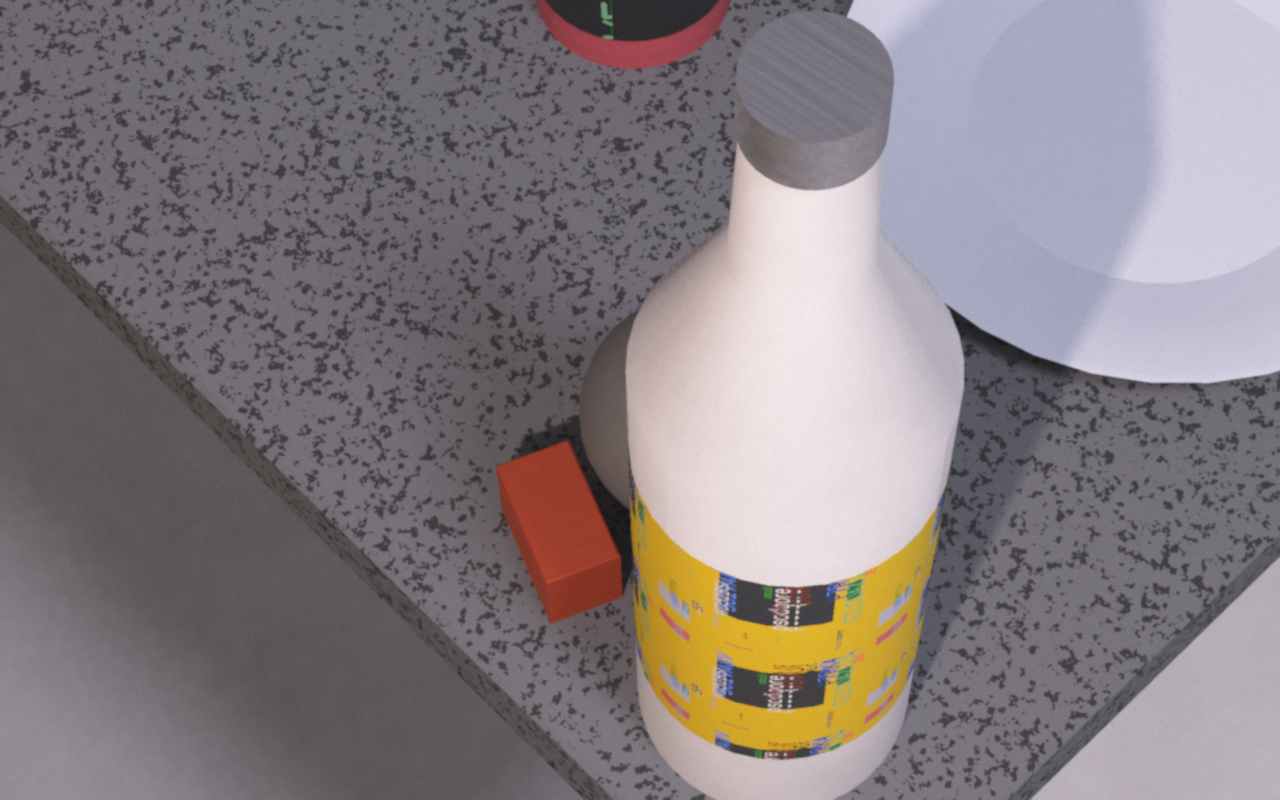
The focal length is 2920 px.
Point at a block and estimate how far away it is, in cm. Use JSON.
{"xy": [560, 531], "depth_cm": 81.2}
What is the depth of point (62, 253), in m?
0.89
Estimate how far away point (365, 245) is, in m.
0.89
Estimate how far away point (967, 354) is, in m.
0.87
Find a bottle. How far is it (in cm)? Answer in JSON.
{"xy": [789, 442], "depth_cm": 62.5}
